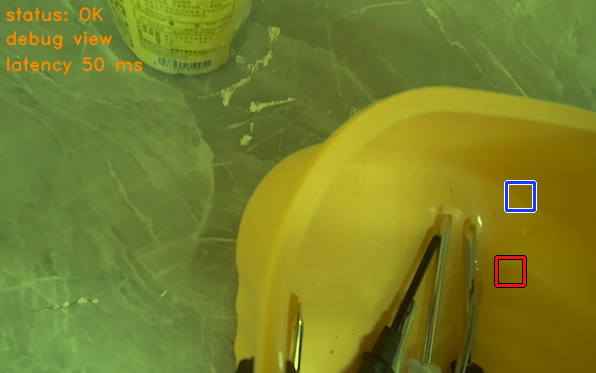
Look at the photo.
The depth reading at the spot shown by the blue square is 183mm.
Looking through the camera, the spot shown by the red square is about 193mm away.
